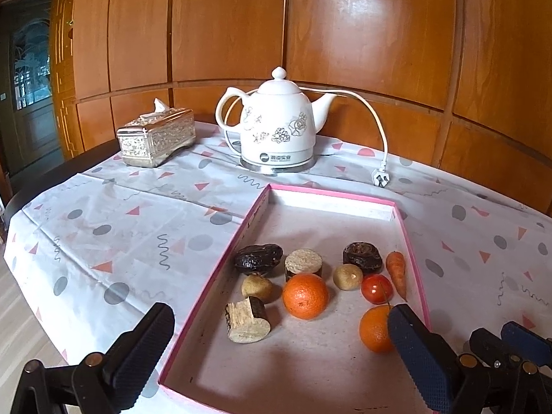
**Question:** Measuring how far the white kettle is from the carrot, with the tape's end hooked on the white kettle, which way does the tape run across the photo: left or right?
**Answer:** right

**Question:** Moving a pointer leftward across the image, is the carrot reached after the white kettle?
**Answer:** no

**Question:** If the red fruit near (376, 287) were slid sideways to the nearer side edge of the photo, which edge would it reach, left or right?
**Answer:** right

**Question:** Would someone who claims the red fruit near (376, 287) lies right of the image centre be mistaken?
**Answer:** no

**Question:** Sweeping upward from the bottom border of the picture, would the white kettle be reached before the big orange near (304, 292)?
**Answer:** no

